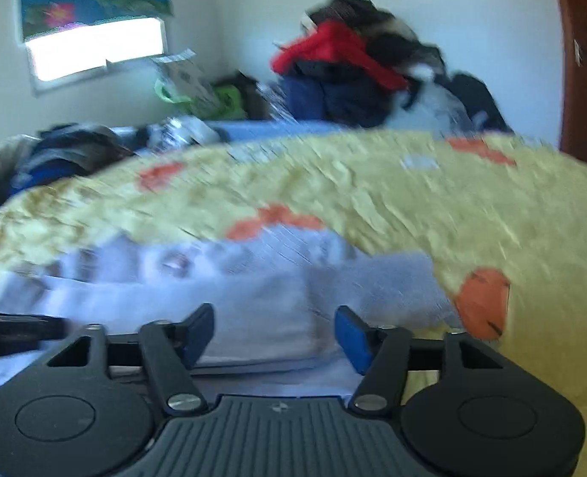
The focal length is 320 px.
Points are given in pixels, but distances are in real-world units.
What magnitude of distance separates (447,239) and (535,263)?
0.09 metres

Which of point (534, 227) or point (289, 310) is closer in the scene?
point (289, 310)

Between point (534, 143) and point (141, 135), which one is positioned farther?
point (141, 135)

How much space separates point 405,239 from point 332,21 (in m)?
1.40

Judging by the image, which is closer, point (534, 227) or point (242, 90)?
point (534, 227)

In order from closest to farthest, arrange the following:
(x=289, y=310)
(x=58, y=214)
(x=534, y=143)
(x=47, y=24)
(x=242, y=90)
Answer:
(x=289, y=310) → (x=58, y=214) → (x=534, y=143) → (x=47, y=24) → (x=242, y=90)

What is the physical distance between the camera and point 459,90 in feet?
4.85

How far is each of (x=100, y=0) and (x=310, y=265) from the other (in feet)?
8.10

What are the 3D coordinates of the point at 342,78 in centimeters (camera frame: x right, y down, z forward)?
(22.7, -72.0, 130.0)

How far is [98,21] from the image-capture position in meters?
1.49

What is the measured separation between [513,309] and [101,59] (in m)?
2.48

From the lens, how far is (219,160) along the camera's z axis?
554 mm

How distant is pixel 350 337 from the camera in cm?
10.7

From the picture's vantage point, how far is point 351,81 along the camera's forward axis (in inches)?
51.53

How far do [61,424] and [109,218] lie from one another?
413 millimetres

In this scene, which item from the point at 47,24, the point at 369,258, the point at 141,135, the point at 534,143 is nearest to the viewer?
the point at 369,258

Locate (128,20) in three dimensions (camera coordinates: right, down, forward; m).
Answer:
(-1.191, -1.609, 1.690)

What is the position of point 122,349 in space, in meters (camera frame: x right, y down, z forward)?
(-0.048, 0.032, 0.076)

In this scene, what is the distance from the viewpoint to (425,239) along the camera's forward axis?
0.28m

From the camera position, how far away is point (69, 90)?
154.1cm

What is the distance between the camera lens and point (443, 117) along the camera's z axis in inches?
52.32

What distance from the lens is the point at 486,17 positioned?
48.98 inches

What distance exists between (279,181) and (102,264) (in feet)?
0.82
